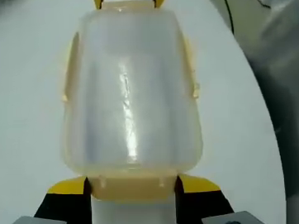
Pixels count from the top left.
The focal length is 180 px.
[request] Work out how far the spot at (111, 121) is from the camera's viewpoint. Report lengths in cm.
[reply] 18.3
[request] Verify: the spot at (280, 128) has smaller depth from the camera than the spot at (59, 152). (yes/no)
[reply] No.
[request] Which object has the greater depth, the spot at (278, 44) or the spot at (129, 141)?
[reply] spot at (278, 44)
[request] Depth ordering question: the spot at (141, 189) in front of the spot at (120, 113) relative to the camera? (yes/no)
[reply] Yes.
